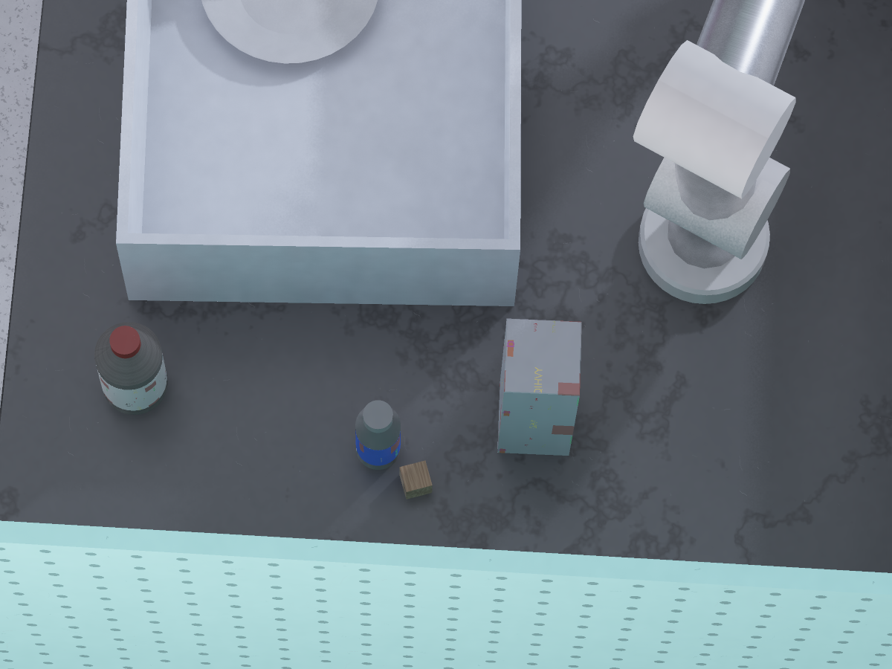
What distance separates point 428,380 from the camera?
11.254 feet

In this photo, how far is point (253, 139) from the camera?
350.9cm

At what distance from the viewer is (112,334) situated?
3.29 m

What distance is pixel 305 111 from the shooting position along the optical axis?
3.52 m

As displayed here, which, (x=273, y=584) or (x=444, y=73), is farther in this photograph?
(x=444, y=73)

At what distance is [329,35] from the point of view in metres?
3.54

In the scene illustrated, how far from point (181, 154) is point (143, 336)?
26.6 centimetres

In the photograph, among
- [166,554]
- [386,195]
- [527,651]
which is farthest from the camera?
[386,195]

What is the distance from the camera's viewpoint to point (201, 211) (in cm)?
348.2

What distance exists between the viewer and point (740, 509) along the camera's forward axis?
11.127 feet

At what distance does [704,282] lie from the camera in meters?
3.43

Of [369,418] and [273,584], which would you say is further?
[369,418]

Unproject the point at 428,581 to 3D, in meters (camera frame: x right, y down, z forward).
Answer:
(-0.016, 0.225, 3.029)

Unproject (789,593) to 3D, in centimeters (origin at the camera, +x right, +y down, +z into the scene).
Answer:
(30.9, 23.3, 299.6)

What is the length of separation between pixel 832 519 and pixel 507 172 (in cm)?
48.5

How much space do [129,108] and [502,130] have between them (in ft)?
1.37

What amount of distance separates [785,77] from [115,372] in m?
0.79
